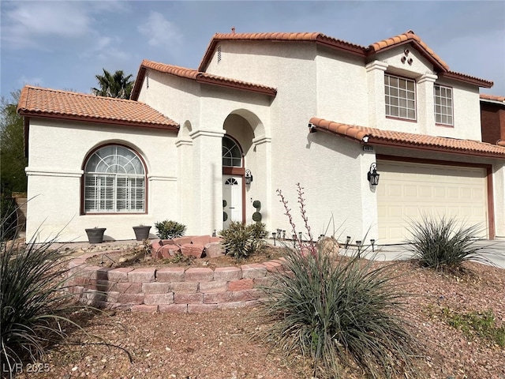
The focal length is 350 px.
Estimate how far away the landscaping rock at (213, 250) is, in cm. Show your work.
Opposite edges: (204, 250), (225, 250)
Real span ≈ 34.3 cm
Apparent span = 225 - 204 = 21 px
Depth = focal length × real span / apparent span = 350 × 34.3 / 21 = 571.7 cm
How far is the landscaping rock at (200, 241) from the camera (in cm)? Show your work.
Opposite edges: (191, 240), (210, 239)
Real span ≈ 38.3 cm
Apparent span = √((210 - 191)² + (240 - 239)²) = 19 px
Depth = focal length × real span / apparent span = 350 × 38.3 / 19 = 705.5 cm
